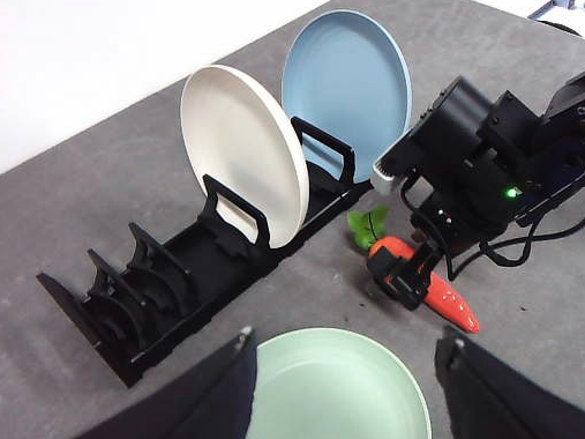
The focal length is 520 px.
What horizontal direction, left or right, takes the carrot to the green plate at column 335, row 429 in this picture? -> left
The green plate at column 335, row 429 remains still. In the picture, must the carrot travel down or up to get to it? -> down
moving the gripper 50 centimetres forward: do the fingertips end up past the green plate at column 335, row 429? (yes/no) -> Yes.
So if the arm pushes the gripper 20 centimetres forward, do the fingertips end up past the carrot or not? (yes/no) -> No.
